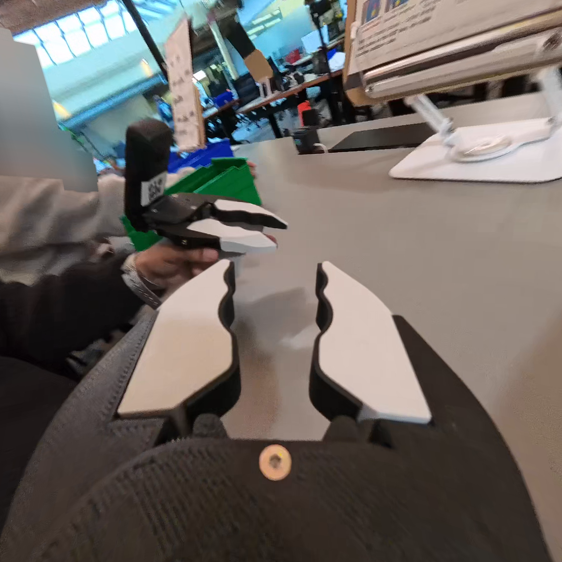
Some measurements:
the spot at (449, 182) distance to camera = 38.0 centimeters.
the spot at (175, 261) farther than the spot at (217, 452) by = 25.1 centimeters.
distance camera to the spot at (549, 71) = 27.4 centimeters.
the spot at (425, 115) camera distance = 40.8 centimeters.
the spot at (97, 407) distance to camera = 6.3 centimeters.
range to the spot at (412, 412) = 6.5 centimeters.
